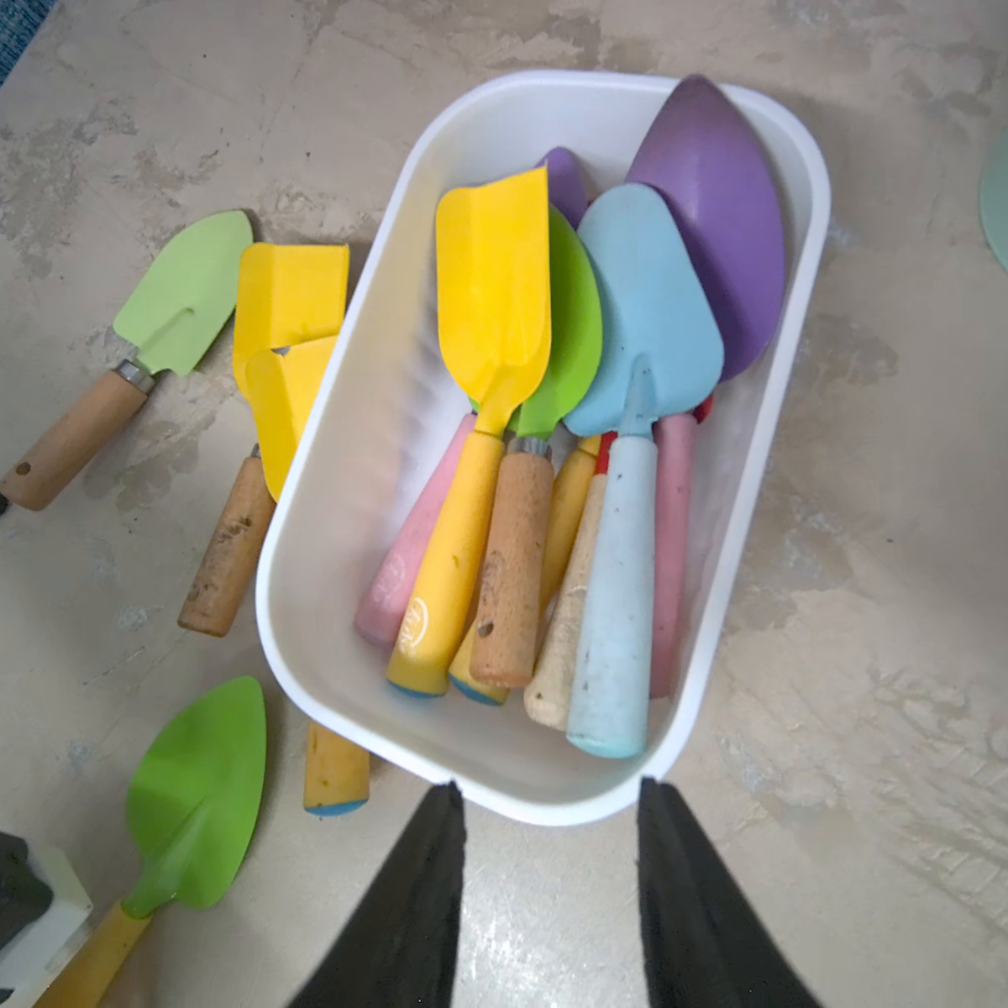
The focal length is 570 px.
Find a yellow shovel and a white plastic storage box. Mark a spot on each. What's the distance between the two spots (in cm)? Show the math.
Yellow shovel: pixel (492, 225), depth ≈ 24.0 cm
White plastic storage box: pixel (391, 407), depth ≈ 24.8 cm
Offset across the image ≈ 8.4 cm
Depth offset = 24.8 - 24.0 = 0.8 cm
Total distance = √(offset across the image² + depth offset²) = √(8.4² + 0.8²) = 8.4 cm
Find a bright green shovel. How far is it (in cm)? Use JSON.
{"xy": [201, 774], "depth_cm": 26.4}
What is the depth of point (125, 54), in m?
0.40
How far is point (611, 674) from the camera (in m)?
0.18
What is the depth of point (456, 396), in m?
0.28
